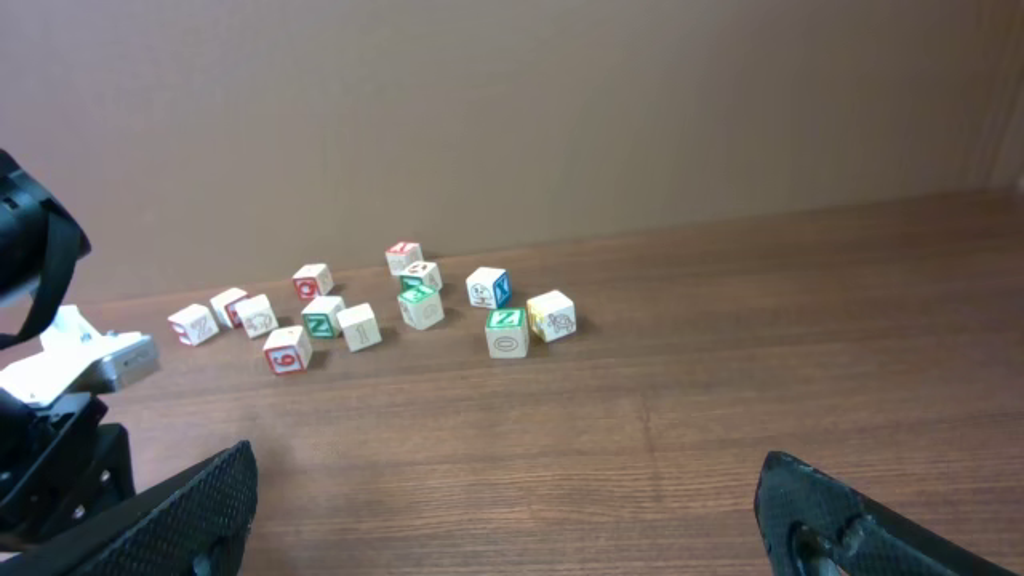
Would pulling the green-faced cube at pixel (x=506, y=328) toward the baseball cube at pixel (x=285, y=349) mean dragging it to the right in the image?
No.
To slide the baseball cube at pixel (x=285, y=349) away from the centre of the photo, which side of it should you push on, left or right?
Right.
